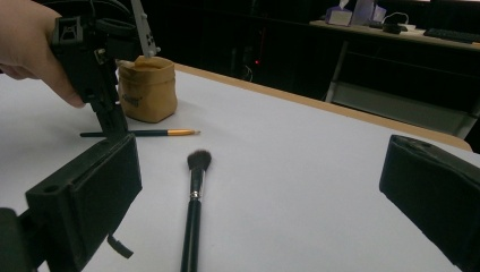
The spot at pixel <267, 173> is 0 cm above the table.
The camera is 18 cm above the table.
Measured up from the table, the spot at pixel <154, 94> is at 4 cm.
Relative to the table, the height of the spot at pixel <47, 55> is 11 cm.
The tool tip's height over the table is 11 cm.
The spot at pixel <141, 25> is 14 cm above the table.
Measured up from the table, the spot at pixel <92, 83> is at 8 cm.
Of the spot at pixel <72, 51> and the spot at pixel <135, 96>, the spot at pixel <135, 96> is lower.
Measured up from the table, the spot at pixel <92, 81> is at 8 cm.
